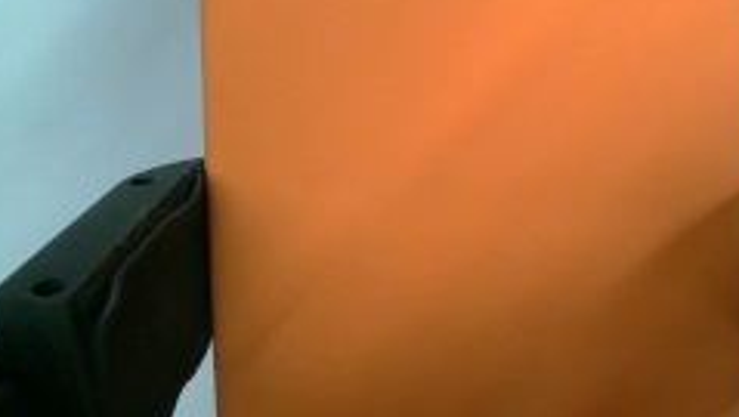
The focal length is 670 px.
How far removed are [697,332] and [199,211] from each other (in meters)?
0.07

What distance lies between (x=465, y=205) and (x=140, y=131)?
0.326 feet

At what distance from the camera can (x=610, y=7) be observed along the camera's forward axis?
0.08 m

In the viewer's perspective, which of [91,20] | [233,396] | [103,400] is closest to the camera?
[103,400]

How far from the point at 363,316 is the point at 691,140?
4.7cm

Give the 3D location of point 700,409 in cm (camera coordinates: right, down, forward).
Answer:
(4.3, 2.6, 8.3)

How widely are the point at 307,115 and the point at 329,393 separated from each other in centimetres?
3.5

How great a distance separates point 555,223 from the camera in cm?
8.3

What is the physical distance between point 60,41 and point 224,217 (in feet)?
0.31

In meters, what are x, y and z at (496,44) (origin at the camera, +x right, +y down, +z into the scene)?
(0.016, -0.020, 0.082)

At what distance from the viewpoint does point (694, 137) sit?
81 mm

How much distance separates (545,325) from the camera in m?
0.08

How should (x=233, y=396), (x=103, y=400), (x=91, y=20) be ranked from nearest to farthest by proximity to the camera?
(x=103, y=400), (x=233, y=396), (x=91, y=20)

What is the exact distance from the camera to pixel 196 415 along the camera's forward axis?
160mm

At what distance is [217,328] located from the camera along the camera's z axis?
0.289 ft

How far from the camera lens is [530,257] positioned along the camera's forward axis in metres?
0.08

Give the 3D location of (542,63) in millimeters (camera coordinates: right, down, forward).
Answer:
(22, -18, 81)

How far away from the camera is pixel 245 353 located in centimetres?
8.7

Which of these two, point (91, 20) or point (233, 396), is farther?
point (91, 20)

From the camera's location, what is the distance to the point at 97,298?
0.07 meters

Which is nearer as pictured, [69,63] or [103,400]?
[103,400]

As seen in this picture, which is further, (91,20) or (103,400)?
(91,20)
